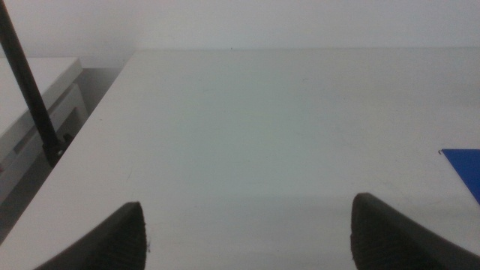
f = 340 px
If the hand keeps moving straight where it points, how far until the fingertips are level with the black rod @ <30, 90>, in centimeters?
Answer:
29.5 cm.
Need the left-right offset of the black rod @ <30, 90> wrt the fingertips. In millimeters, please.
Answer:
251 mm to the left.
